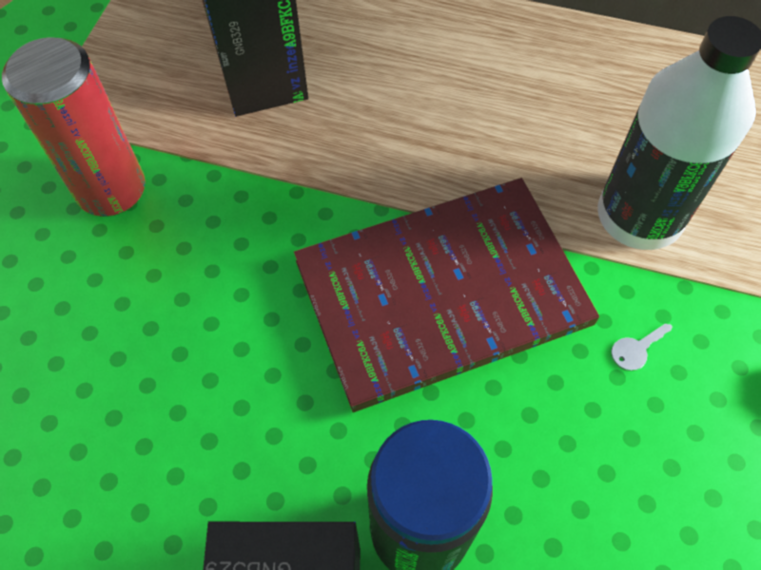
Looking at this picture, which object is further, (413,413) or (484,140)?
(484,140)

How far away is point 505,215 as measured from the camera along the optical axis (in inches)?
22.23

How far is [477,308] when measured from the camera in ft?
1.741

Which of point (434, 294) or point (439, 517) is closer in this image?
point (439, 517)

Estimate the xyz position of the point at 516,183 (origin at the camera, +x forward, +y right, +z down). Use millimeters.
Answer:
(577, 99, -74)

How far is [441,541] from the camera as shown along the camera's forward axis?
35.6cm

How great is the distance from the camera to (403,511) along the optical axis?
13.97 inches

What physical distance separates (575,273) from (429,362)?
122mm

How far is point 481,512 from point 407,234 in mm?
247

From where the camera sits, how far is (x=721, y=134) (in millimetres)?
455

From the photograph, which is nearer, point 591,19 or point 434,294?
point 434,294

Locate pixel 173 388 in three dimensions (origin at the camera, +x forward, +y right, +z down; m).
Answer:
(0.524, -0.138, 0.069)

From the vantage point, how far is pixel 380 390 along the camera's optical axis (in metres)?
0.504

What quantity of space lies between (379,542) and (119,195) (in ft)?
1.025

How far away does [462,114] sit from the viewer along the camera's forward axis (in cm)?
62.5

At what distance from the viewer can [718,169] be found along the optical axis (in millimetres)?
488

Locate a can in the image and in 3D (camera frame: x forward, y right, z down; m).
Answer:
(74, 123), at (0.492, -0.191, -0.101)

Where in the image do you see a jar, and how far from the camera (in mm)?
(427,496), 358 mm

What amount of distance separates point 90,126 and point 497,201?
281 mm
